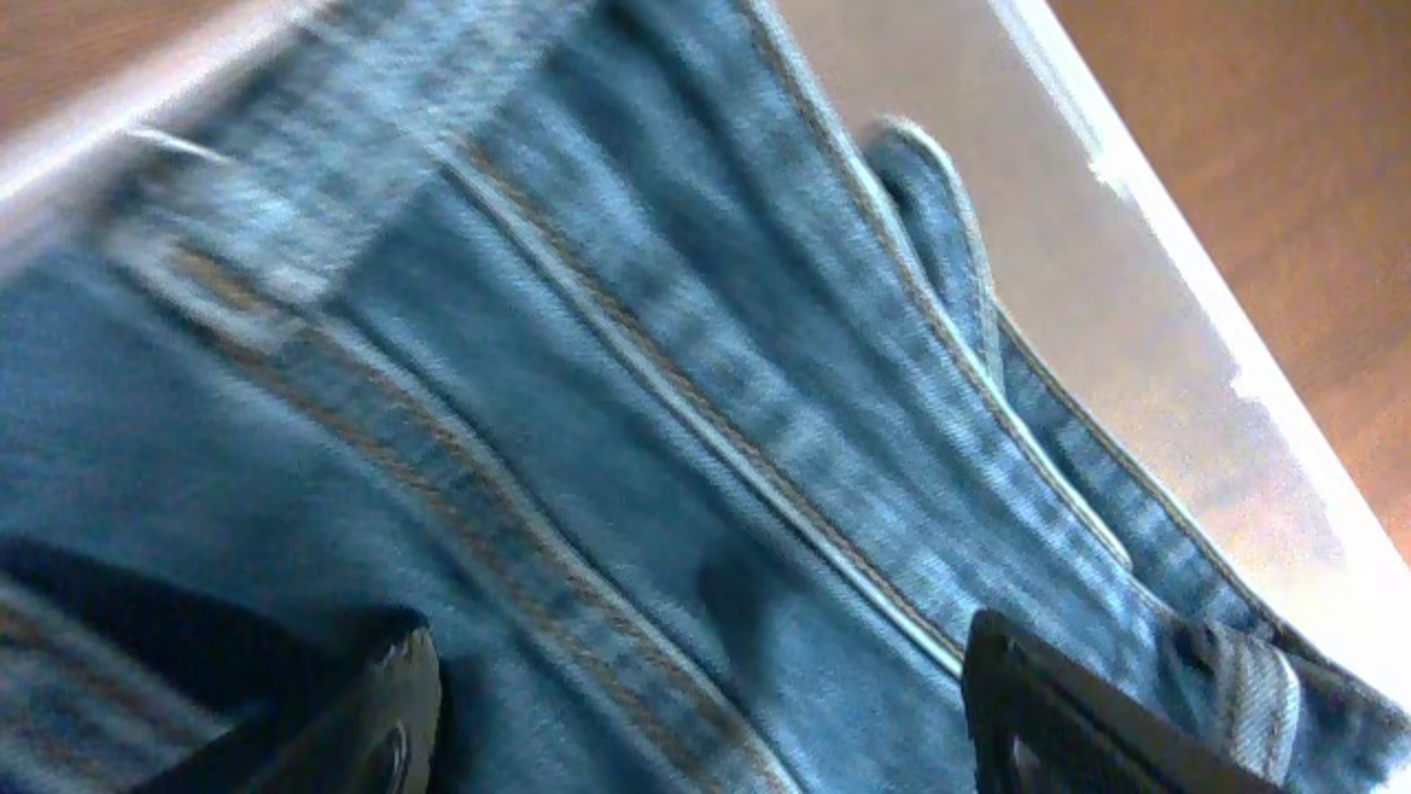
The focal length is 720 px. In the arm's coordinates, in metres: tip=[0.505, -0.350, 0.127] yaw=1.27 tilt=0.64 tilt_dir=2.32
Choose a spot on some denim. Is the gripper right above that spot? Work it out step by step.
Denim: pixel (541, 360)
Spot straight below the gripper: (562, 551)
Offset right in the image ≈ -0.007 m
Offset up in the image ≈ 0.053 m
Image right, in the arm's axes = (cos(yaw), sin(yaw)) = (cos(1.27), sin(1.27)) = (0.296, 0.955)
Image up, in the arm's axes = (-sin(yaw), cos(yaw)) = (-0.955, 0.296)
Move = offset right × image right + offset up × image up = -0.007 × (0.296, 0.955) + 0.053 × (-0.955, 0.296) = (-0.053, 0.009) m
New position = tip + move = (0.505, -0.350) + (-0.053, 0.009) = (0.452, -0.341) m
Distance to move = √((-0.053)² + 0.009²) = 0.054 m
Lined up (within 0.02 m)? 0.054 ≥ 0.02, so no
